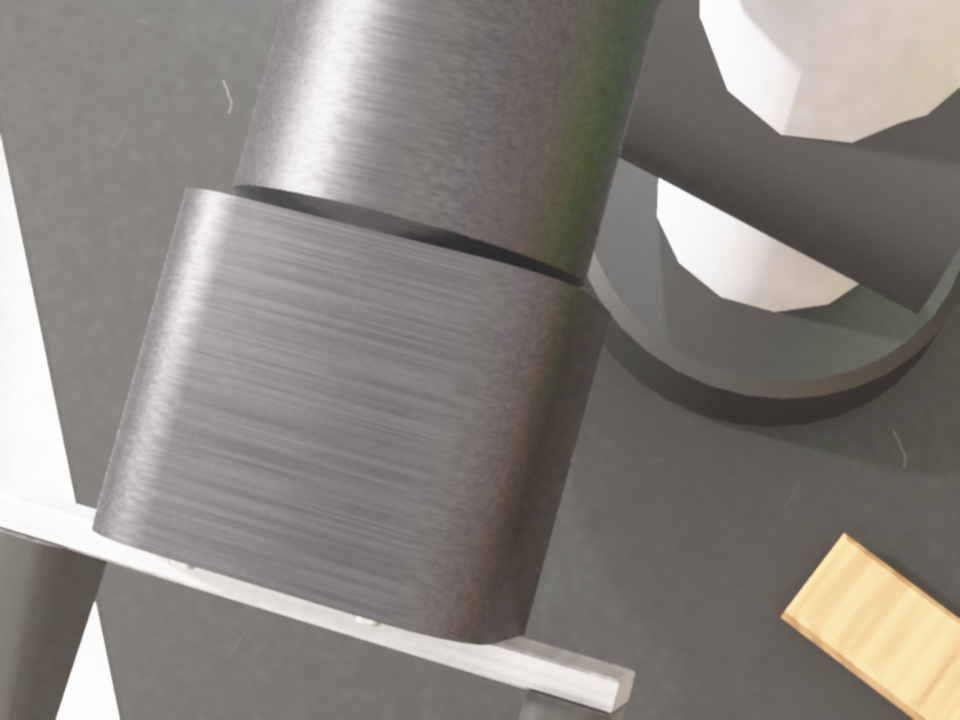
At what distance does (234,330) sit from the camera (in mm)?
299

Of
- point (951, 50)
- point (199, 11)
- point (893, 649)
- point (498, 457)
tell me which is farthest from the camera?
point (199, 11)

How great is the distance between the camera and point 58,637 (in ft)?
1.080

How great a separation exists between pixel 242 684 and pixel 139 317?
0.395 feet

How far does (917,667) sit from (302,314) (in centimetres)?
28.3

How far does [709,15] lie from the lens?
410 mm

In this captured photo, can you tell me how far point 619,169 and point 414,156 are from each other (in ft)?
0.838

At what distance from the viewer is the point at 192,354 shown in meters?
0.300

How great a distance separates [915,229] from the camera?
41.9 cm

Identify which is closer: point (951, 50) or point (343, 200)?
point (343, 200)

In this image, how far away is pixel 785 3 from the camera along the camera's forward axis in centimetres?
36.6

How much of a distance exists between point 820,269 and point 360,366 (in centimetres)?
23.6

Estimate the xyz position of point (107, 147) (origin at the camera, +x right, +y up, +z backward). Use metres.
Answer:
(-0.121, 0.069, -0.582)

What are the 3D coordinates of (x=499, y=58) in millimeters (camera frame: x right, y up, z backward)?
(3, 49, -294)

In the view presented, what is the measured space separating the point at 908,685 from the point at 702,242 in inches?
5.48

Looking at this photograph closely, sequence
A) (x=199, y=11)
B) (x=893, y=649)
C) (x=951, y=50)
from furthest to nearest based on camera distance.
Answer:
1. (x=199, y=11)
2. (x=893, y=649)
3. (x=951, y=50)

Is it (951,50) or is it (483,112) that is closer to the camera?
(483,112)

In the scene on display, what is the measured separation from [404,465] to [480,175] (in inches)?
1.93

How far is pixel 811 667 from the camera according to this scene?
20.67 inches

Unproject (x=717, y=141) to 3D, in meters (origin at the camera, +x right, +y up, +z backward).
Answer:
(0.057, 0.053, -0.432)

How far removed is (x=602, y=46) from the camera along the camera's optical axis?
0.304m

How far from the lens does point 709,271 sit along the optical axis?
0.519 meters

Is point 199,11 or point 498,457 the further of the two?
point 199,11
